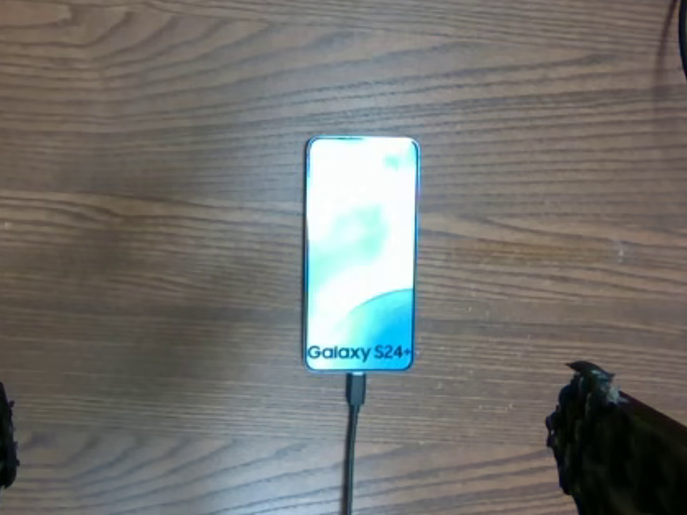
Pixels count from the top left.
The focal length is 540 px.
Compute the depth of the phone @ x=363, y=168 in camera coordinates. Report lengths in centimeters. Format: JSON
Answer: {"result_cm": 35.5}
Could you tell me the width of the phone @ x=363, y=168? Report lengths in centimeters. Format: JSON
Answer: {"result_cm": 7.4}
